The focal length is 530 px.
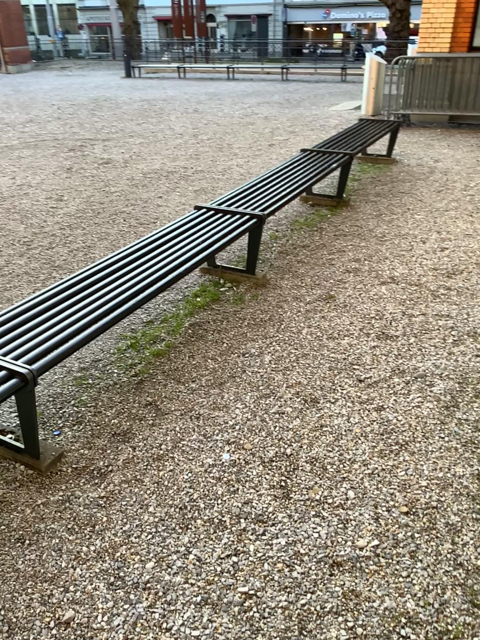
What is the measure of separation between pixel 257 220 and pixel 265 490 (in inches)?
79.1

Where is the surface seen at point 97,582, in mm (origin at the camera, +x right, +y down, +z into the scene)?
(-455, 867, 1699)

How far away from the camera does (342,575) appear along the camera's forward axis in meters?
1.72

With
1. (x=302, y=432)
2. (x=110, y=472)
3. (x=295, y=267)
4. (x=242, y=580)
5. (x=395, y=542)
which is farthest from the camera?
(x=295, y=267)

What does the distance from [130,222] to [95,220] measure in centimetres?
33

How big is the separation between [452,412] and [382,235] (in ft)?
7.79

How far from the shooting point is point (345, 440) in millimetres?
2281

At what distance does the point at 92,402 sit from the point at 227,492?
89cm

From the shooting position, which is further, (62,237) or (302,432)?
(62,237)

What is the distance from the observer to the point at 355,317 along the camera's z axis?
324cm

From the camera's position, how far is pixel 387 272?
3822mm

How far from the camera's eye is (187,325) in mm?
3211

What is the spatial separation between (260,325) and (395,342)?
786 mm

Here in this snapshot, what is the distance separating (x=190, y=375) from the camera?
273 centimetres

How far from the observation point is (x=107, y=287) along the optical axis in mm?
2602

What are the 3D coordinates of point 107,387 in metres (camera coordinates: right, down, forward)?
(-0.66, 0.37, 2.66)

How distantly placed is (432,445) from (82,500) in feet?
4.72

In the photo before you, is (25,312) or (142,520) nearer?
(142,520)

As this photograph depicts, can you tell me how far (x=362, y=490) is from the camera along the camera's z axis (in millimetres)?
2027

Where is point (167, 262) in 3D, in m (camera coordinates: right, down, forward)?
(-0.38, -0.27, 2.84)

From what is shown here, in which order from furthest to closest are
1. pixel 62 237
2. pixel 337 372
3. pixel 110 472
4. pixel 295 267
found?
1. pixel 62 237
2. pixel 295 267
3. pixel 337 372
4. pixel 110 472

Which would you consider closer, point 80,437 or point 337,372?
point 80,437

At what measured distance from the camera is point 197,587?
1680mm
